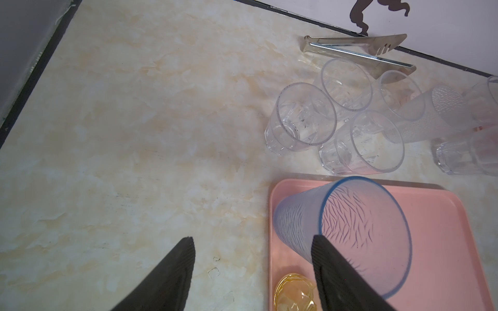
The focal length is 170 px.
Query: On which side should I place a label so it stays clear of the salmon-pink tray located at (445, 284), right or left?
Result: Left.
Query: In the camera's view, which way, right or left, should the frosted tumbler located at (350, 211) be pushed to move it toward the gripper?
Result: Left.
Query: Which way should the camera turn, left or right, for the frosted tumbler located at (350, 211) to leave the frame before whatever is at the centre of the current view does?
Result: Left.
